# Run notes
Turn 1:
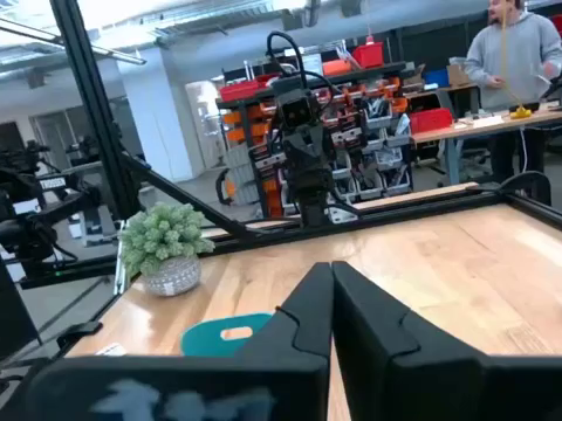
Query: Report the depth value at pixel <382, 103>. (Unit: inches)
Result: Around 84.4 in.
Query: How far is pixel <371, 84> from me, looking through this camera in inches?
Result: 85.4 in.
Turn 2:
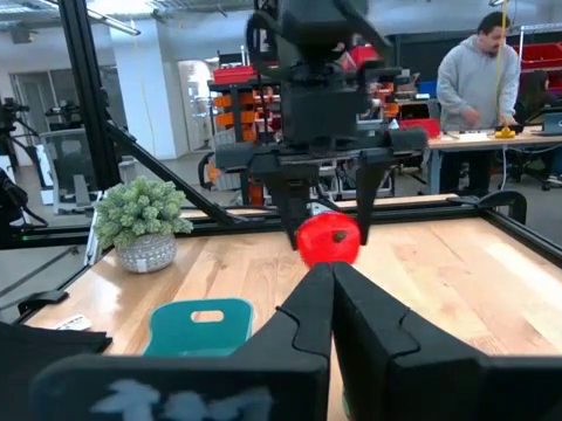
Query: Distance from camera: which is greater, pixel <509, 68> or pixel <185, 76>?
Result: Pixel <185, 76>, I'd say.
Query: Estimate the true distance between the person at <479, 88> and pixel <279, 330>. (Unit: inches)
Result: Somewhere around 105.5 in.
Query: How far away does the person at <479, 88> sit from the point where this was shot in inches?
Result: The camera is 90.9 in from the person at <479, 88>.
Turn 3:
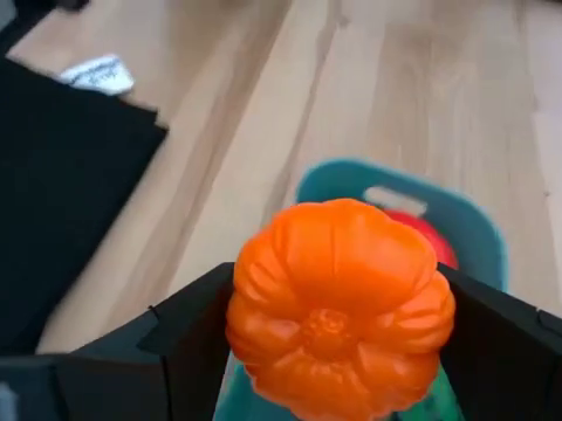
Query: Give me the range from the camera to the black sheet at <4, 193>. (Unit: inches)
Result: Its depth is about 8.2 in.
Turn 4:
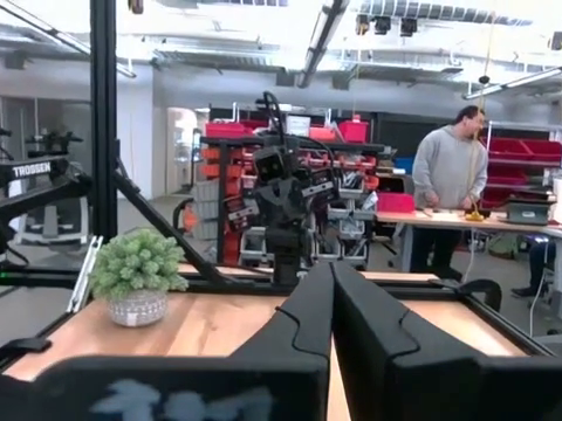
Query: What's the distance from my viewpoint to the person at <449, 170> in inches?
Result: Estimated at 97.9 in.
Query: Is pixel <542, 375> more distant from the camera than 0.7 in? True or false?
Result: true
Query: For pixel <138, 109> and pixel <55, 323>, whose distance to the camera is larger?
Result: Looks like pixel <138, 109>.
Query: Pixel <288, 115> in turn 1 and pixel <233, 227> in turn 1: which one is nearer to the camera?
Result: Pixel <288, 115> in turn 1.
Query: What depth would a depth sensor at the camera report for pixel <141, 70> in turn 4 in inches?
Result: About 197.0 in.
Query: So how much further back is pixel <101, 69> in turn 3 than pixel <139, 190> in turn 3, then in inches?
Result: Depth difference is 1.8 in.
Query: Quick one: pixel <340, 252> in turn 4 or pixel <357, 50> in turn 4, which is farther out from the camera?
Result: Pixel <357, 50> in turn 4 sits farther back.
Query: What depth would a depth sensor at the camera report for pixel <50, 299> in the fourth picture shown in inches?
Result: I'd estimate 106.8 in.
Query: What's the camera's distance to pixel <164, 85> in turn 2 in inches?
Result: 197.1 in, roughly.
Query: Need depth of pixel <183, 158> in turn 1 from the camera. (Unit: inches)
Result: Depth: 206.2 in.
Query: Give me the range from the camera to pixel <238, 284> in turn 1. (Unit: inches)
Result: Looks like 24.0 in.
